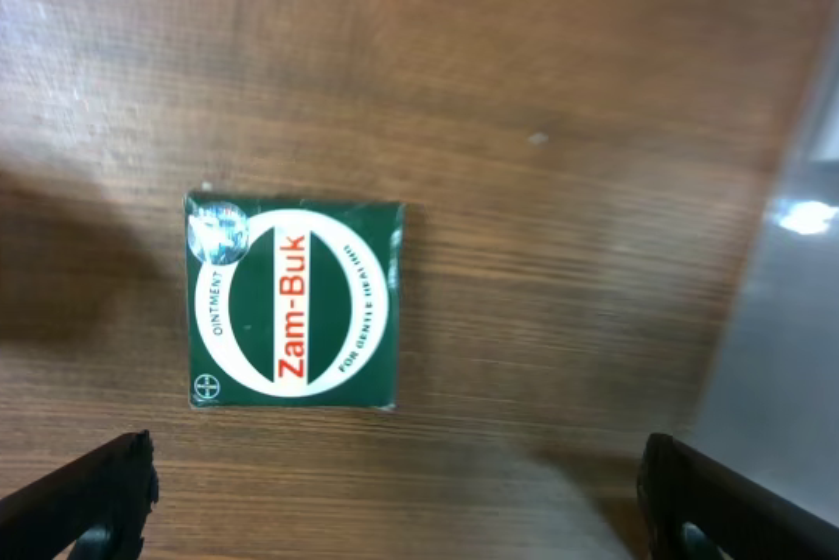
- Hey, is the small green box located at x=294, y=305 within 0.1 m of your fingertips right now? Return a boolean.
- true
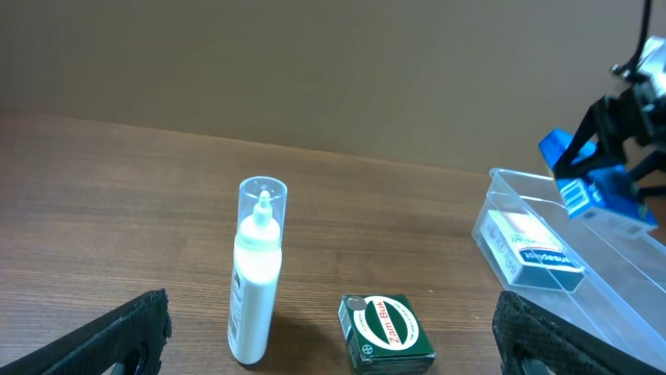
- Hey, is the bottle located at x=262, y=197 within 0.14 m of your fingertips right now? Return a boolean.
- true
